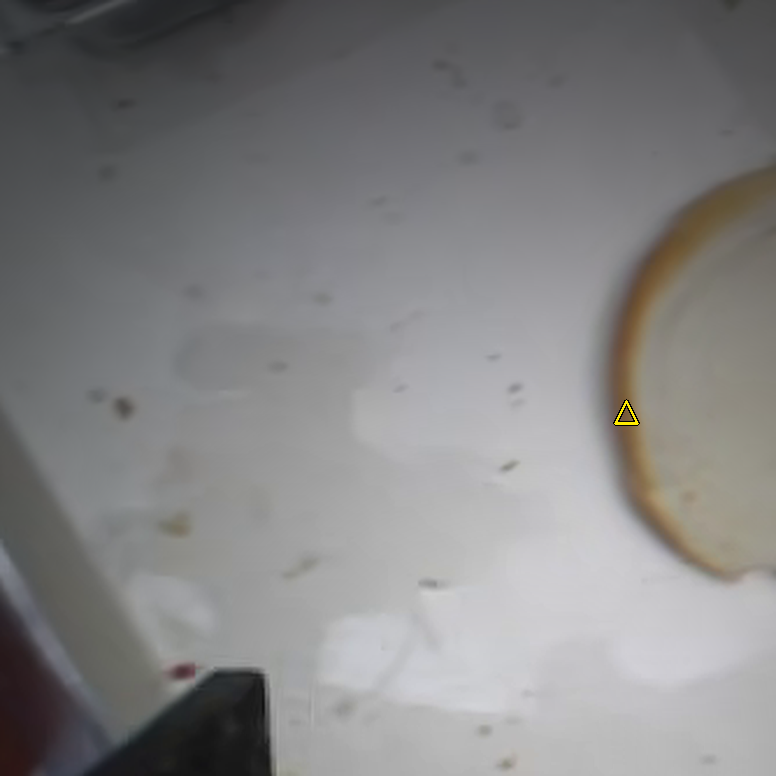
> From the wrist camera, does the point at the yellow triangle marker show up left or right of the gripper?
right
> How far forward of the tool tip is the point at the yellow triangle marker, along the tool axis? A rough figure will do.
~126 mm
